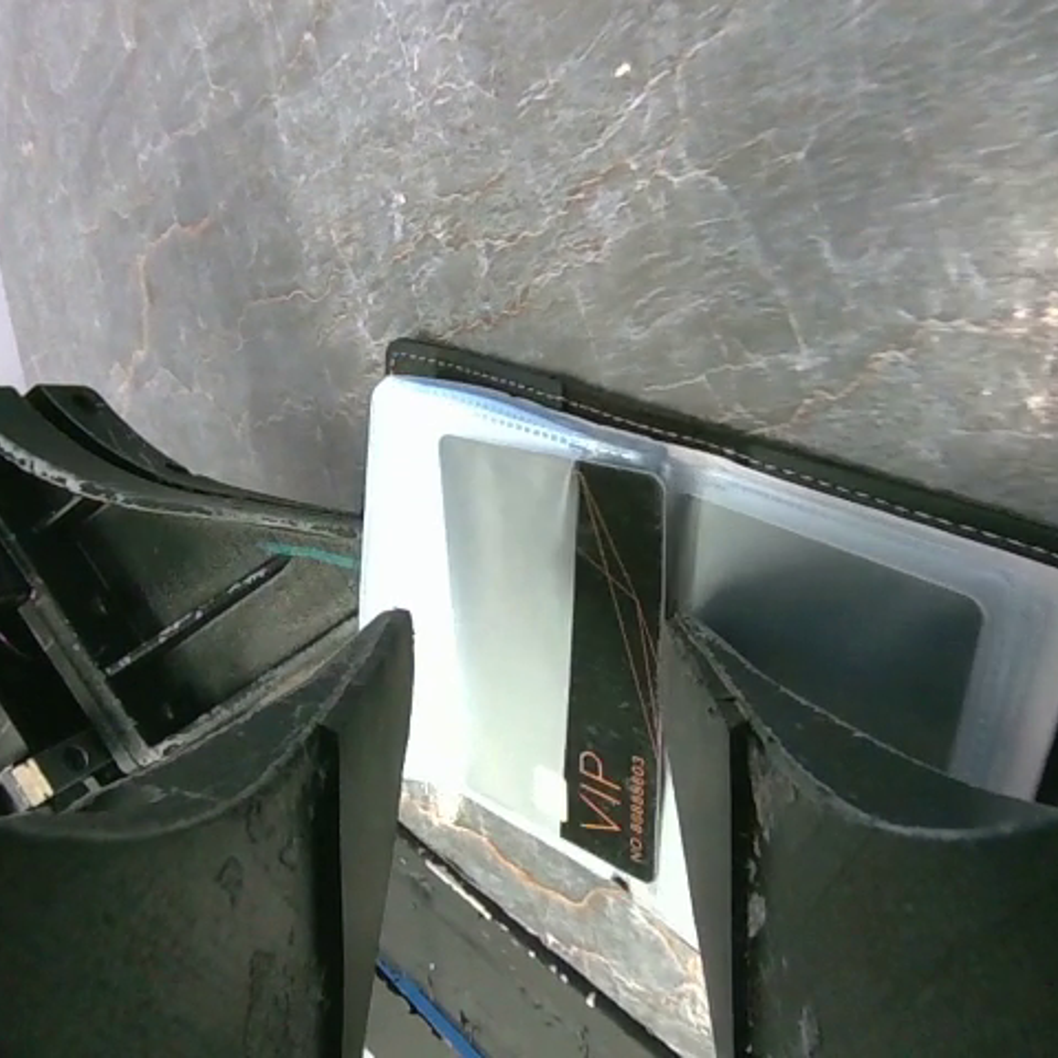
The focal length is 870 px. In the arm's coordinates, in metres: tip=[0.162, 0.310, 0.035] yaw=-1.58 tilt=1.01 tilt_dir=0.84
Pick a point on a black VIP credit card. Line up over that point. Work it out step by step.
Black VIP credit card: pixel (611, 717)
Going straight down, the gripper lands at: (593, 613)
Error right in the image ~ 0.003 m
Error up in the image ~ -0.020 m
Image right, in the arm's axes = (cos(yaw), sin(yaw)) = (cos(-1.58), sin(-1.58)) = (-0.009, -1.000)
Image up, in the arm's axes = (-sin(yaw), cos(yaw)) = (1.000, -0.009)
Move = error right * image right + error up * image up = 0.003 * (-0.009, -1.000) + (-0.020) * (1.000, -0.009) = (-0.020, -0.003) m
New position = tip + move = (0.162, 0.310) + (-0.020, -0.003) = (0.142, 0.307) m
Distance to move = sqrt((-0.020)**2 + (-0.003)**2) = 0.02022 m
Lined up before moving (within 0.02 m)? 0.02022 >= 0.02, so no
